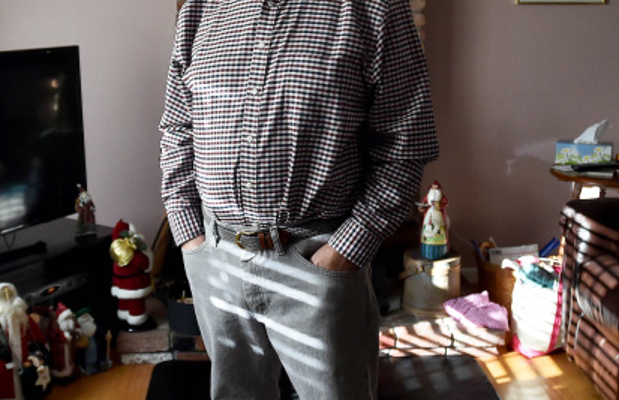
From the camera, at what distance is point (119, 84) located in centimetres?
386

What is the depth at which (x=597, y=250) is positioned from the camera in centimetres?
298

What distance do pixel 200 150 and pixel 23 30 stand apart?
2.40 m

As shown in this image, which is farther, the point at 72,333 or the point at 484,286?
the point at 484,286

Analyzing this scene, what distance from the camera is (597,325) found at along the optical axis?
2899 mm

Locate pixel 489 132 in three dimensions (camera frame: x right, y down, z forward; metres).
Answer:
(0.81, -0.30, 4.06)

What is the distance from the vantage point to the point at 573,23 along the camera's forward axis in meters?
4.00

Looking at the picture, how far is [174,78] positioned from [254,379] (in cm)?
65

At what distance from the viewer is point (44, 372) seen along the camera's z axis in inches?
113

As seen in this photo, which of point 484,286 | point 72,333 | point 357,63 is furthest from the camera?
point 484,286

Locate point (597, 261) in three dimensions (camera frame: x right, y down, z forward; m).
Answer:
(0.93, 0.20, 2.95)

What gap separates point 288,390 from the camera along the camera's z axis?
2.98 m

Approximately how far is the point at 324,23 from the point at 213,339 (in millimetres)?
668

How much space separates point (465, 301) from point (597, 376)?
2.18 ft

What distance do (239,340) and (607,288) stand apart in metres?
1.47

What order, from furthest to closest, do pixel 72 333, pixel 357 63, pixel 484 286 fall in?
pixel 484 286
pixel 72 333
pixel 357 63

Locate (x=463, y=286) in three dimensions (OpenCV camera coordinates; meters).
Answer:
(0.66, 0.37, 3.85)

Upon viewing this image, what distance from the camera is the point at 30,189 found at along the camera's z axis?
3.29 m

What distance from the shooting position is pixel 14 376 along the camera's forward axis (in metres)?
2.80

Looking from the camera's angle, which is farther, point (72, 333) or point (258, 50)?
point (72, 333)

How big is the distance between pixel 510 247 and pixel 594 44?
3.24ft

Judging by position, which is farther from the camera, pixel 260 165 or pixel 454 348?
pixel 454 348

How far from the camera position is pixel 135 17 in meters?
3.81
